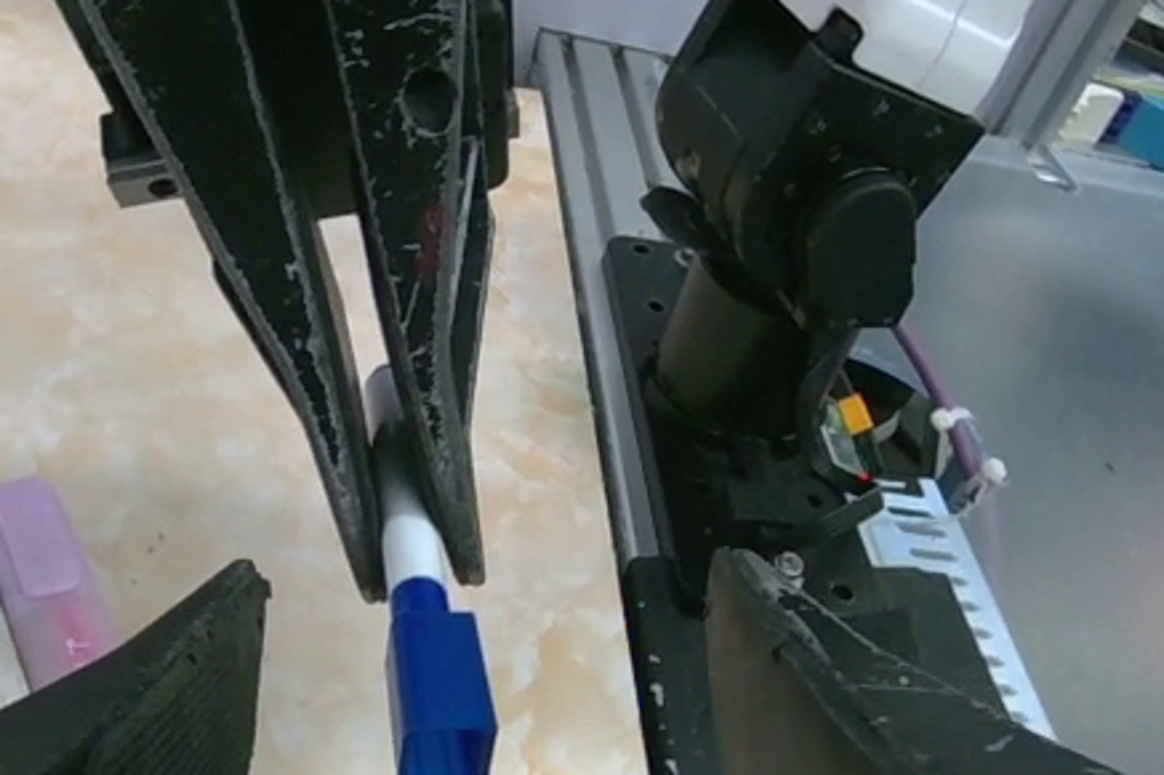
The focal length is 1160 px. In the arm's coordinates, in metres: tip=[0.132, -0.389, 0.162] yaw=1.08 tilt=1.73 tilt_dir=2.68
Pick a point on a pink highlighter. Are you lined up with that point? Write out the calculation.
Pink highlighter: pixel (22, 531)
Going straight down, the gripper lands at: (474, 645)
Error right in the image: about -0.102 m
Error up in the image: about 0.114 m
Image right, in the arm's axes = (cos(yaw), sin(yaw)) = (cos(1.08), sin(1.08)) = (0.471, 0.882)
Image up, in the arm's axes = (-sin(yaw), cos(yaw)) = (-0.882, 0.471)
Move = error right * image right + error up * image up = -0.102 * (0.471, 0.882) + 0.114 * (-0.882, 0.471) = (-0.149, -0.036) m
Target = tip + move = (0.132, -0.389) + (-0.149, -0.036) = (-0.017, -0.425) m
Distance to move = sqrt((-0.149)^2 + (-0.036)^2) = 0.153 m
Lined up (within 0.02 m)? 0.153 >= 0.02, so no
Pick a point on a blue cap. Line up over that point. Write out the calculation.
Blue cap: pixel (438, 683)
Going straight down, the gripper lands at: (474, 645)
Error right in the image: about -0.005 m
Error up in the image: about -0.007 m
Image right, in the arm's axes = (cos(yaw), sin(yaw)) = (cos(1.08), sin(1.08)) = (0.471, 0.882)
Image up, in the arm's axes = (-sin(yaw), cos(yaw)) = (-0.882, 0.471)
Move = error right * image right + error up * image up = -0.005 * (0.471, 0.882) + (-0.007) * (-0.882, 0.471) = (0.004, -0.008) m
Target = tip + move = (0.132, -0.389) + (0.004, -0.008) = (0.136, -0.397) m
Distance to move = sqrt(0.004^2 + (-0.008)^2) = 0.009 m
Lined up already (within 0.02 m)? 0.009 < 0.02, so yes
